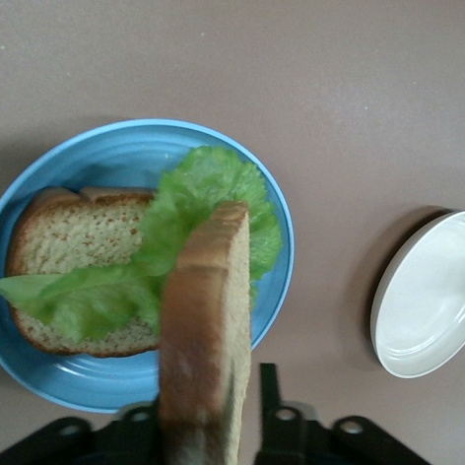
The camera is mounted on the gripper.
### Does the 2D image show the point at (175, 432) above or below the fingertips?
below

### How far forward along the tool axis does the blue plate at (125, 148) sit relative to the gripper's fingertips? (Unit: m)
0.063 m

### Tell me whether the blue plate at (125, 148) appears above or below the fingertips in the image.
above

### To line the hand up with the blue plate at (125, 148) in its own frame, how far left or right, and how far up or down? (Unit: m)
left: 0.060 m / up: 0.110 m

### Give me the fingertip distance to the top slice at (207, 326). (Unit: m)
0.084 m

